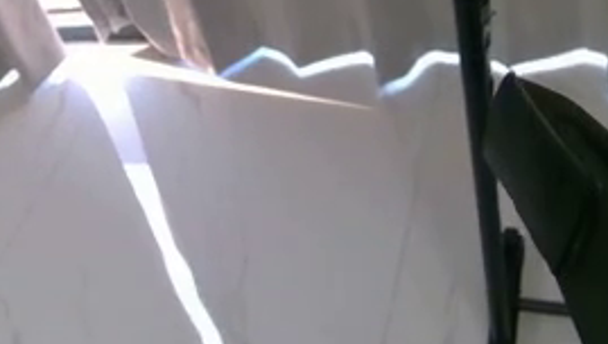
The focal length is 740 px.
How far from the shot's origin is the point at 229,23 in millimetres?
1631

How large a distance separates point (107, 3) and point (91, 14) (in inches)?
2.41

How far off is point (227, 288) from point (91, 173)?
0.462 m

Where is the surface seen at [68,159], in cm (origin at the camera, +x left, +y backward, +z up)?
(53.6, -162.2, 2.5)

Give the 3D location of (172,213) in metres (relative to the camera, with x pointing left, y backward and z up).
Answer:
(0.263, -1.462, -0.085)

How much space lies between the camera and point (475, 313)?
1219 mm

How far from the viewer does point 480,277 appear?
125.5 centimetres

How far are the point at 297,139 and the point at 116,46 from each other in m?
0.627

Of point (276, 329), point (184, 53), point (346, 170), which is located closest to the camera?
point (276, 329)

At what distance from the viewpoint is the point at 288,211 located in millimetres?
1418

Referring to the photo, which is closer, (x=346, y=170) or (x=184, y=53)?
(x=346, y=170)

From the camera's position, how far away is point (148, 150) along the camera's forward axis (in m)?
1.591

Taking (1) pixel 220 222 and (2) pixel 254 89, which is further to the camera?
(2) pixel 254 89

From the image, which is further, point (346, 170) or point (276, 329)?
point (346, 170)

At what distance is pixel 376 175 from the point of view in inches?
56.53

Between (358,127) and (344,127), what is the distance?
0.027m

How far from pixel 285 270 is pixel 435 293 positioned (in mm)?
249

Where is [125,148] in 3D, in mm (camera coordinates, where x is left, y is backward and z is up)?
(399, -1610, 51)

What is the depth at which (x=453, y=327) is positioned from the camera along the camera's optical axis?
120.9 cm

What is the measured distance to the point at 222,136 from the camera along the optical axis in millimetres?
1576

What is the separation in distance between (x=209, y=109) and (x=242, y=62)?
0.480 ft

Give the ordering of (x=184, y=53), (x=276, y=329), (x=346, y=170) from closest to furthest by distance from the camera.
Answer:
(x=276, y=329) < (x=346, y=170) < (x=184, y=53)

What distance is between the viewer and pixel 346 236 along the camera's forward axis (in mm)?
1355
